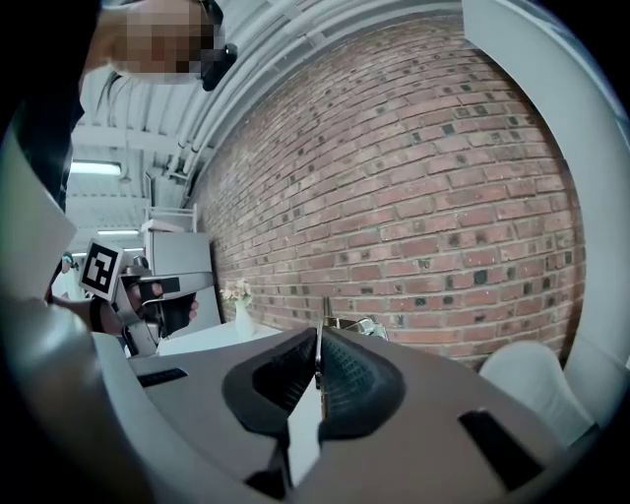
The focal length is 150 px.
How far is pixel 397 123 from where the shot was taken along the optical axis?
41.0 centimetres

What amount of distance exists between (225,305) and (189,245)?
26.09 inches

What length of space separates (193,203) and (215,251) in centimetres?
155.4

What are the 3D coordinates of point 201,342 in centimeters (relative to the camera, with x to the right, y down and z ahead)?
(-66.7, 52.9, 65.1)

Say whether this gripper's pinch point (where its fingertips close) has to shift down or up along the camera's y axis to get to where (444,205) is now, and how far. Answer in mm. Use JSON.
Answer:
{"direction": "up", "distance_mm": 194}

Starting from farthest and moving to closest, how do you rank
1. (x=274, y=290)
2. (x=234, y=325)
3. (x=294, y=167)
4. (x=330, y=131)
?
(x=234, y=325), (x=274, y=290), (x=294, y=167), (x=330, y=131)

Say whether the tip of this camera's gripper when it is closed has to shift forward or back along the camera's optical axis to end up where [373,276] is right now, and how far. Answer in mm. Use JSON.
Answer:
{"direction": "forward", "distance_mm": 391}

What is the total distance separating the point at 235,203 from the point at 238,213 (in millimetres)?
113

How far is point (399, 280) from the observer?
44.9cm

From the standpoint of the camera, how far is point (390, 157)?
44.3cm

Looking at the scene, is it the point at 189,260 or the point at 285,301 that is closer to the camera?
the point at 285,301

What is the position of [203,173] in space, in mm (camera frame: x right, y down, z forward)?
(-1725, -1182, 1789)

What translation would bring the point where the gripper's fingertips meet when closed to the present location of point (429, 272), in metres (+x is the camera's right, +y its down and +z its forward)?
(0.361, 0.013, 0.288)

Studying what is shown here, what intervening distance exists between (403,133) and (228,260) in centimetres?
139.7

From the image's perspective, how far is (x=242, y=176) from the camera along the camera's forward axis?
100.9cm

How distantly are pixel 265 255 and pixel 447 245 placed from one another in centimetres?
84.9

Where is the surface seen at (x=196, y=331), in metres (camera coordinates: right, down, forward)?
(-1.076, 0.722, 1.019)

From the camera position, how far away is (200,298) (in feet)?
3.675

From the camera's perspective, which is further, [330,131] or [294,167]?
[294,167]

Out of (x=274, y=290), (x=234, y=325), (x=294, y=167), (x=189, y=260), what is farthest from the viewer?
(x=189, y=260)

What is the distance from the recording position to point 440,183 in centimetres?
36.0

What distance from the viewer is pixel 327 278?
0.607 m

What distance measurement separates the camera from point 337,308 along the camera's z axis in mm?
583

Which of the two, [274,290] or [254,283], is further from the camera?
[254,283]

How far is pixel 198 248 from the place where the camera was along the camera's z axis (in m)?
1.182

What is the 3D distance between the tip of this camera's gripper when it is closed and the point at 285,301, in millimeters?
702

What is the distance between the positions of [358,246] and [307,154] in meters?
0.512
